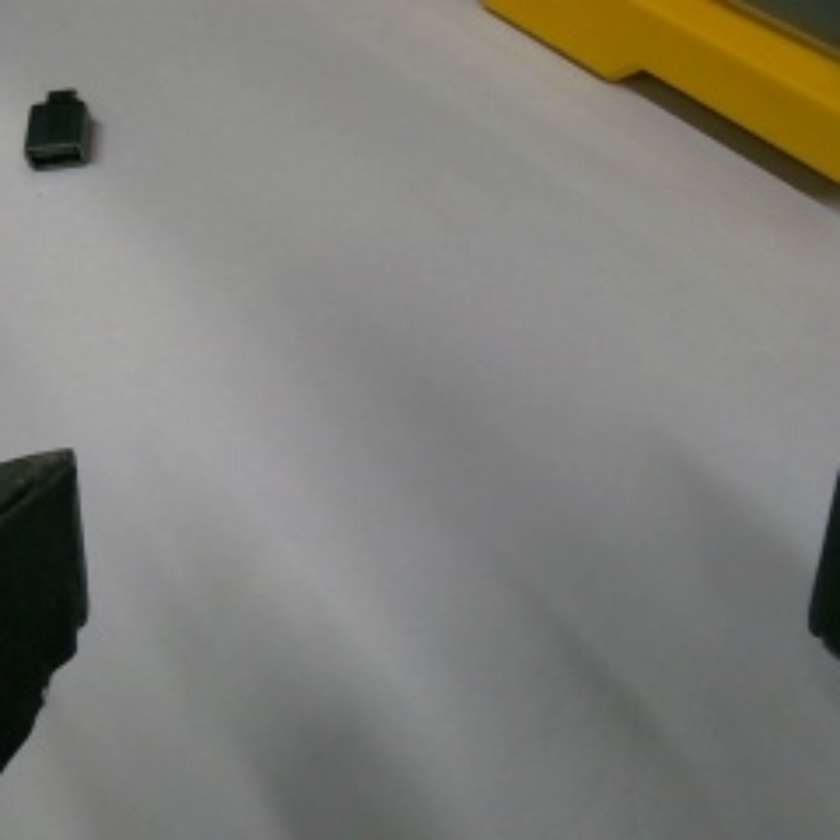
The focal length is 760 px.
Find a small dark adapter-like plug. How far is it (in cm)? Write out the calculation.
Location: (57, 131)
Edges: (29, 131), (89, 131)
Apparent size = 89 - 29 = 60 px
Real size: about 1.5 cm
Distance from the camera = focal length * real size / apparent size = 760 * 1.5 / 60 = 19.0 cm
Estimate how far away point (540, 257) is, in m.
0.18
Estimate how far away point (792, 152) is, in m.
0.18
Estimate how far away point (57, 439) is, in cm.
15.2
